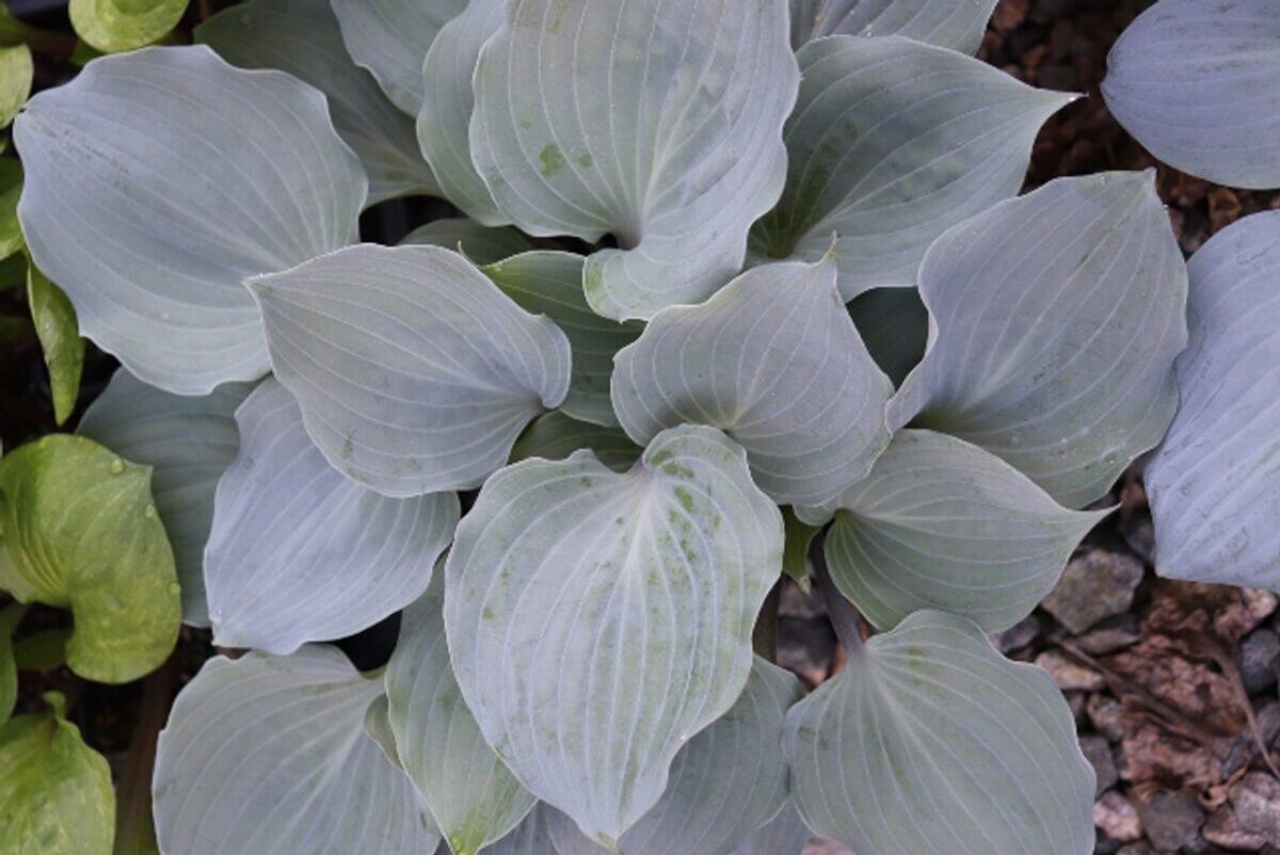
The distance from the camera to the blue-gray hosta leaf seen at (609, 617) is 531 millimeters.
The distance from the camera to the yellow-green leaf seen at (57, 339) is 605 millimeters.
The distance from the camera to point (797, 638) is 719 millimeters.
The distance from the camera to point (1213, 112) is 577 millimeters.
